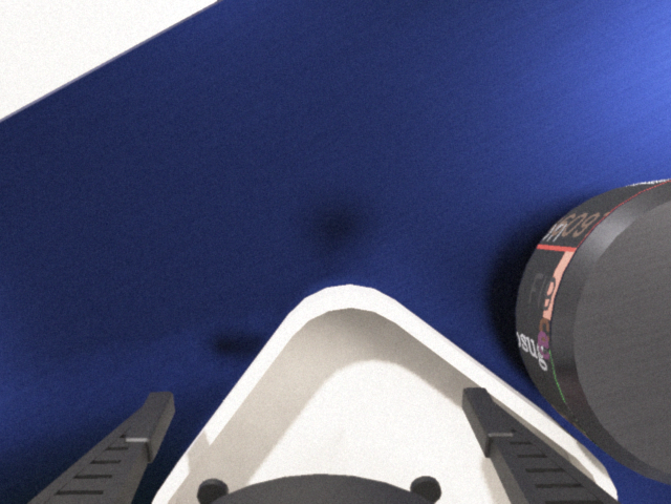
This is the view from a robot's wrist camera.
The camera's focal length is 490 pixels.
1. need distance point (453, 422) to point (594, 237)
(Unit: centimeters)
They're about 7.5 cm apart.
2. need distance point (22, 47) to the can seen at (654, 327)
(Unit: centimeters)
They're about 130.8 cm apart.
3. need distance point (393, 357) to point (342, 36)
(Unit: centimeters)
They're about 10.7 cm apart.
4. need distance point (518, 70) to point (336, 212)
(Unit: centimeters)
They're about 7.5 cm apart.
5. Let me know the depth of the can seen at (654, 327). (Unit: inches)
5.2 in.
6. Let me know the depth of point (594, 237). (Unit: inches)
Somewhere near 5.2 in.
